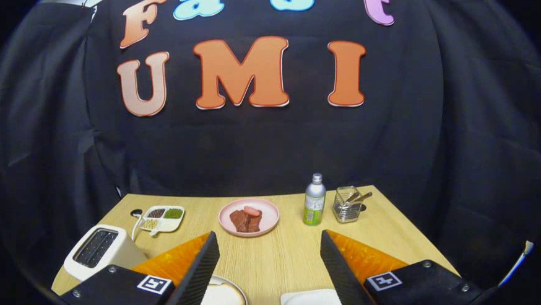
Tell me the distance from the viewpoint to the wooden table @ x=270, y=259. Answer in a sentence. From where the picture was taken, the wooden table @ x=270, y=259 is about 458 mm away.
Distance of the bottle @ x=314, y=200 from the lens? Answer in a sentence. The camera sees the bottle @ x=314, y=200 at a depth of 541 mm.
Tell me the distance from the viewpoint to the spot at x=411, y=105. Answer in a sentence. The z-distance from the camera to the spot at x=411, y=105 is 696 mm.
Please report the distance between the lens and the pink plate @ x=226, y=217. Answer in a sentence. The depth of the pink plate @ x=226, y=217 is 629 mm.
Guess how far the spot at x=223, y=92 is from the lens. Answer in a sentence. Along the camera's viewing axis, the spot at x=223, y=92 is 727 mm out.
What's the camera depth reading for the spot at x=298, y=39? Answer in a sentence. The camera is separated from the spot at x=298, y=39 by 637 mm.
